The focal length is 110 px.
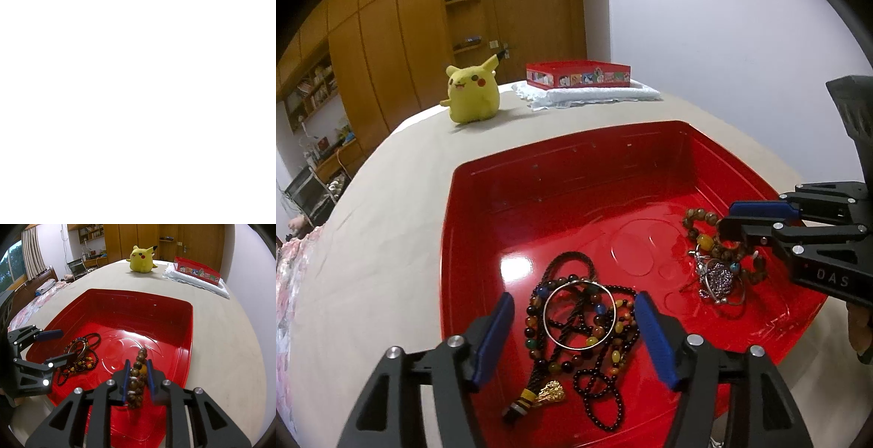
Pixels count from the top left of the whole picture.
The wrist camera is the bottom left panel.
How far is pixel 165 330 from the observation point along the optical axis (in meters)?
0.212

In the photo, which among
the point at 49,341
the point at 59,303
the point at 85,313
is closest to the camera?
the point at 49,341

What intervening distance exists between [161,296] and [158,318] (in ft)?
0.164

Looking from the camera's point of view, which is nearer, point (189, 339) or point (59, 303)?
point (189, 339)

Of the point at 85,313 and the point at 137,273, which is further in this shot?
the point at 137,273

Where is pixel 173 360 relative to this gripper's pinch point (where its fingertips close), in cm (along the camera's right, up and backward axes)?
(5.9, -0.4, -4.5)

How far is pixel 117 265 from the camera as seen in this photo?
2.171 feet

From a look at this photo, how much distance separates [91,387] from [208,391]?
0.641 ft

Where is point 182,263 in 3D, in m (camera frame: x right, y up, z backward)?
(0.209, 0.357, -0.387)

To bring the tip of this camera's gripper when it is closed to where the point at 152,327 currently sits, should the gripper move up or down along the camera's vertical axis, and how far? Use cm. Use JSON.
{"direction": "up", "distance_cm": 5.7}

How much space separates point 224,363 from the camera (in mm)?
161

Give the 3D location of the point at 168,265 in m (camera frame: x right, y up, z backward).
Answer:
(0.204, 0.483, -0.570)

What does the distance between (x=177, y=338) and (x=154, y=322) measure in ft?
0.194

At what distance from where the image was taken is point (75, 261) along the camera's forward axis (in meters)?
1.467

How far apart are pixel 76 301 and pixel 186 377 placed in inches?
10.27

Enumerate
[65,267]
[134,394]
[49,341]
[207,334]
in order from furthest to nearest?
1. [65,267]
2. [207,334]
3. [49,341]
4. [134,394]

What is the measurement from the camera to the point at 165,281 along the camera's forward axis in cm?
40.3

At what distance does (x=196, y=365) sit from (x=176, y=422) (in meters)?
0.151

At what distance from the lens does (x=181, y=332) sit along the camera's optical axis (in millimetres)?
198

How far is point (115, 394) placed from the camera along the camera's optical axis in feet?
0.225

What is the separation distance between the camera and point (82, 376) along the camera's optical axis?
0.526ft

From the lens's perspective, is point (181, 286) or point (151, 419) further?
point (181, 286)

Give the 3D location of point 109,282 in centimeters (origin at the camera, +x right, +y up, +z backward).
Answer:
(-12.7, 23.6, -40.8)

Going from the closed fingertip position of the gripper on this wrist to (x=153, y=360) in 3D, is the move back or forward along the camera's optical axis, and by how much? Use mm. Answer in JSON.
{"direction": "forward", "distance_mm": 49}

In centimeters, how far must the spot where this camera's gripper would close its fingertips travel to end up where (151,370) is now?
3.0

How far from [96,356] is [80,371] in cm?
4.3

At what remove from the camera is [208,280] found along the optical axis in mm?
396
